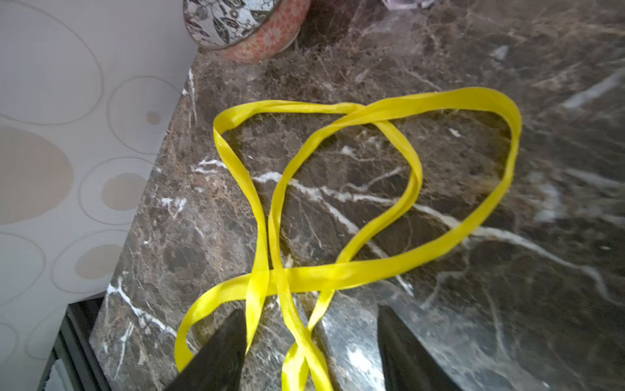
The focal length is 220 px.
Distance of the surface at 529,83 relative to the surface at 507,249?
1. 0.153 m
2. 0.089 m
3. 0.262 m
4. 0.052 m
2. 0.089 m
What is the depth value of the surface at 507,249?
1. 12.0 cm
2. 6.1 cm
1. 12.0 cm
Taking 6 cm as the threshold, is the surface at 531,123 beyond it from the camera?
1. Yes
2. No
1. Yes
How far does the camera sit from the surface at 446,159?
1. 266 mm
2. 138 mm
2. 138 mm
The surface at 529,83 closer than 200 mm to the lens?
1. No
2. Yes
2. Yes
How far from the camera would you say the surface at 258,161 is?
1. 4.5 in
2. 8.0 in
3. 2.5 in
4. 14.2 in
2. 8.0 in
